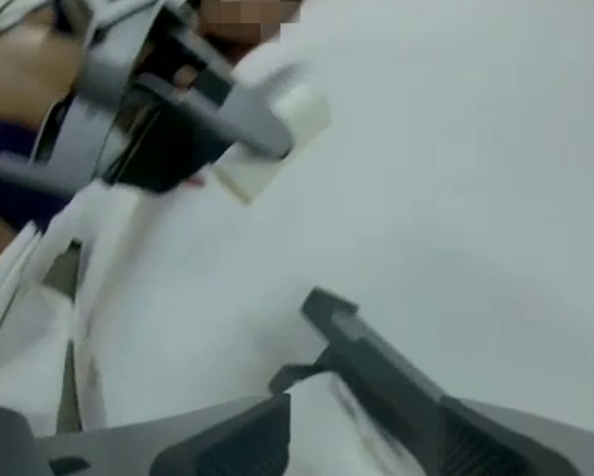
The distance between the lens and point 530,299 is 14.5 centimeters.
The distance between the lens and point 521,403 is 11.6 centimeters.
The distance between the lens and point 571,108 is 17.8 centimeters.
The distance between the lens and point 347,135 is 38.2 centimeters.
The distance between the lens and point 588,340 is 10.0 centimeters.
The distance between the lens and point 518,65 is 24.9 centimeters.
